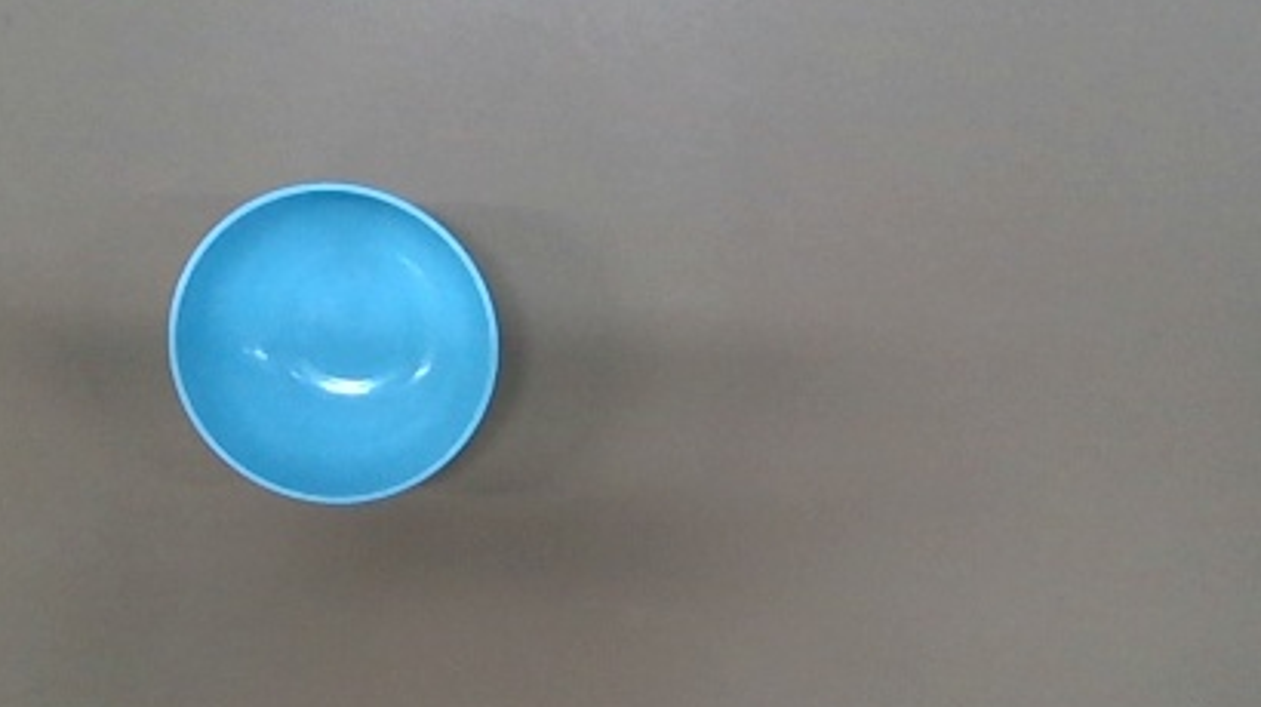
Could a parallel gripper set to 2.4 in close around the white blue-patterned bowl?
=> can't see any white blue-patterned bowl
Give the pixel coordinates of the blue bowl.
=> (333,345)
